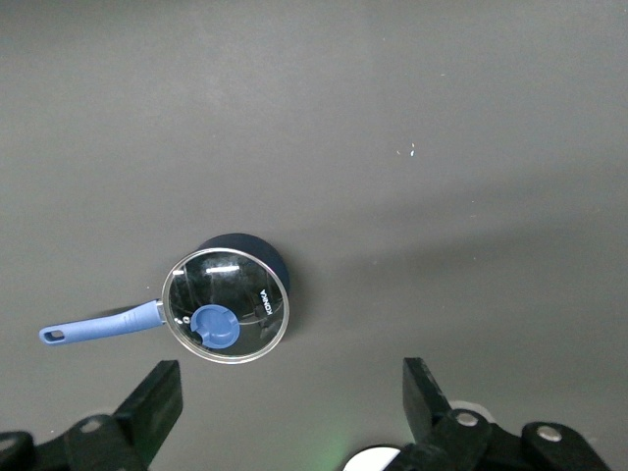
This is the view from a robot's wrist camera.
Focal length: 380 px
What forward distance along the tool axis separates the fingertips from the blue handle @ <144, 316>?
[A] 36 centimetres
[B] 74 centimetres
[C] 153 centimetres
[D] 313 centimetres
A

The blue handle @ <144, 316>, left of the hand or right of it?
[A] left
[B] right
A

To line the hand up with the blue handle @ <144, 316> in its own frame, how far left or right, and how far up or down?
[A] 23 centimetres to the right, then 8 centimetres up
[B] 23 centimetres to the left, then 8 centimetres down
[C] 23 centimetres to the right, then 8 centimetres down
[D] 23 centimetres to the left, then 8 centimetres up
B

